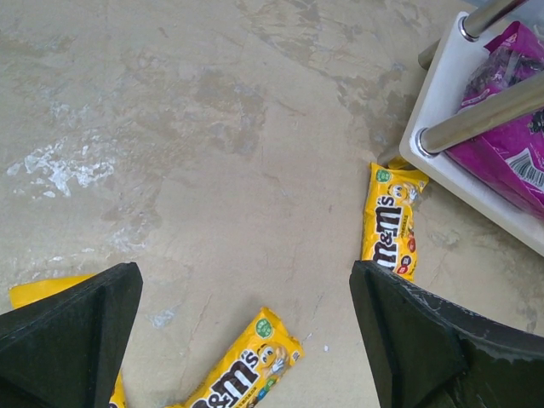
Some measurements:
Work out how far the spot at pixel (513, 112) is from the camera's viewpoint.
27.0 centimeters
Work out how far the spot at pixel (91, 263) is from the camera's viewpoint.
29.3 centimeters
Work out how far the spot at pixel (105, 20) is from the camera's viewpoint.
33.6 centimeters
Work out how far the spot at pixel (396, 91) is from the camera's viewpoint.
44.1 centimeters
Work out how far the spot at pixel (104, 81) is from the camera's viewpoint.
32.4 centimeters
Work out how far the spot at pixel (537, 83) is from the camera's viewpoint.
24.7 centimeters
